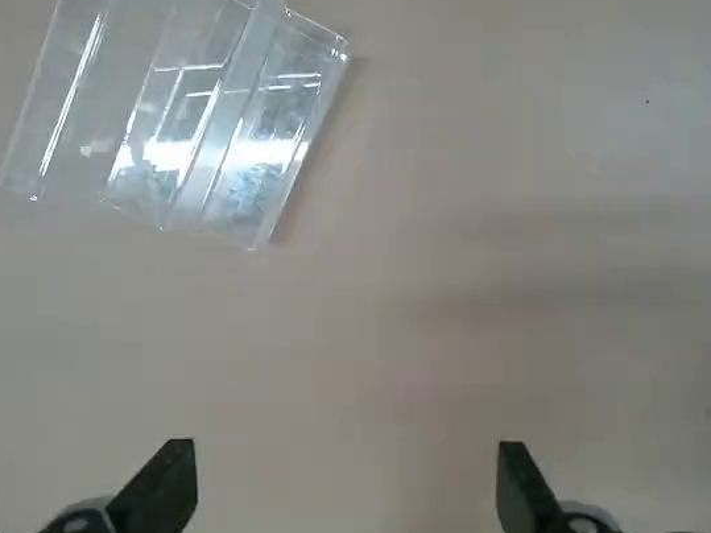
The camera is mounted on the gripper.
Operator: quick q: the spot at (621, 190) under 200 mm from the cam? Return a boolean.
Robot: False
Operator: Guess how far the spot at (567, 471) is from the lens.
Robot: I'd say 642 mm.
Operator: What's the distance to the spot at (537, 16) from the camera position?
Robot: The depth is 562 mm.
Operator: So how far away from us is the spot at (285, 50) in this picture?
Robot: Approximately 573 mm.
